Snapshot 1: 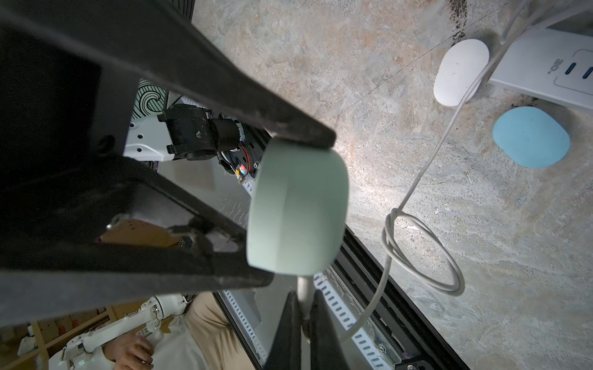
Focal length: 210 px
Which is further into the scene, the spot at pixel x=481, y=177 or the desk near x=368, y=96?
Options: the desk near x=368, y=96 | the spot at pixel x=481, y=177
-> the desk near x=368, y=96
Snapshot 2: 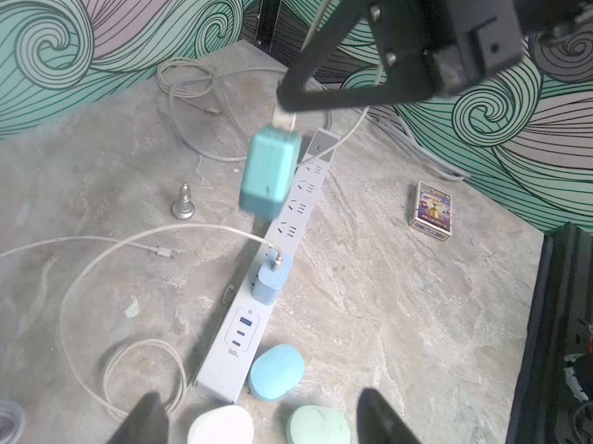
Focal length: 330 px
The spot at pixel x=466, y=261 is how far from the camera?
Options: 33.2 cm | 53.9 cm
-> 53.9 cm
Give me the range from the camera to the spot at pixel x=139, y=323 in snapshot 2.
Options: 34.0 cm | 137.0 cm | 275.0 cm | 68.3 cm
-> 34.0 cm
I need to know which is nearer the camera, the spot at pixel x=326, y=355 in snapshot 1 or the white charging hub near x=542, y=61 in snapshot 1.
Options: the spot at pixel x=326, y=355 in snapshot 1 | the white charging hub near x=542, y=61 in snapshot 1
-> the spot at pixel x=326, y=355 in snapshot 1
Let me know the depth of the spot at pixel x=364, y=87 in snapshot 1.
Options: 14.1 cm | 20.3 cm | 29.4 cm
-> 29.4 cm
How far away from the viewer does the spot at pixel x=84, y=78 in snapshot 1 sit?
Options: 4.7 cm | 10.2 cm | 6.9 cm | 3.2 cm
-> 6.9 cm
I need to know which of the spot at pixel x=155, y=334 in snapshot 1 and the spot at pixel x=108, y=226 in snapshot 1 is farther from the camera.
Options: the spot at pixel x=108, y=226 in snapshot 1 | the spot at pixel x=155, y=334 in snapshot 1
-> the spot at pixel x=155, y=334 in snapshot 1
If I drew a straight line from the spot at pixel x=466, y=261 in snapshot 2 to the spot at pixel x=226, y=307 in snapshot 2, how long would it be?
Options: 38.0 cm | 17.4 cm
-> 38.0 cm
